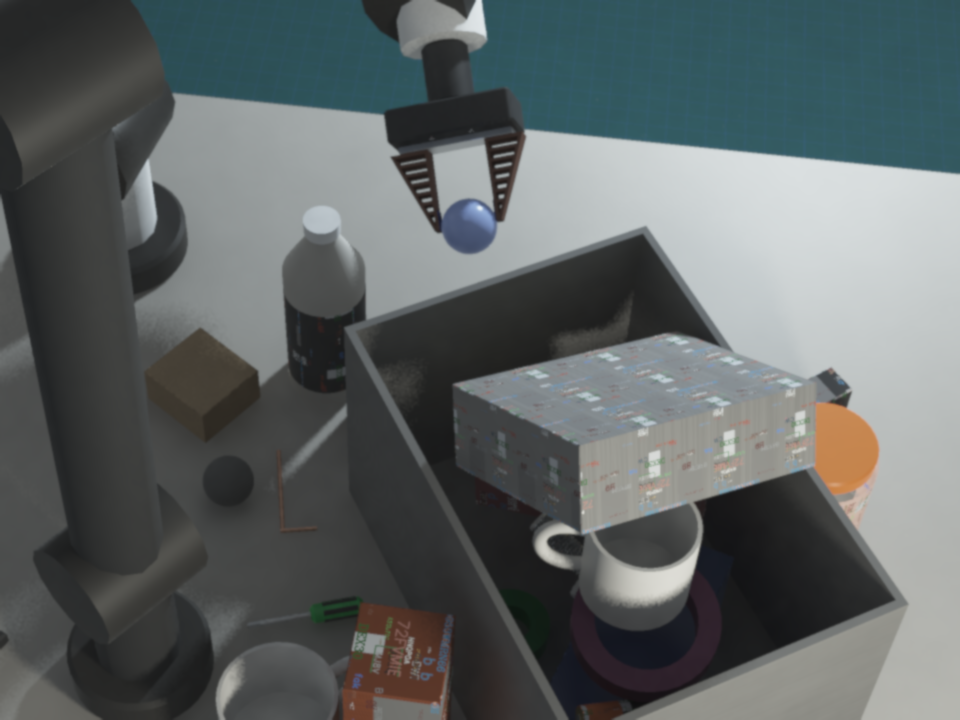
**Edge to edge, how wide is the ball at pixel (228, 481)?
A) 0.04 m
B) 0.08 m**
A

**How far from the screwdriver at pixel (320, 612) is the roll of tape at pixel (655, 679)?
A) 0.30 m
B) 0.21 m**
A

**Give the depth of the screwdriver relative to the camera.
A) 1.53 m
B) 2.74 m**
A

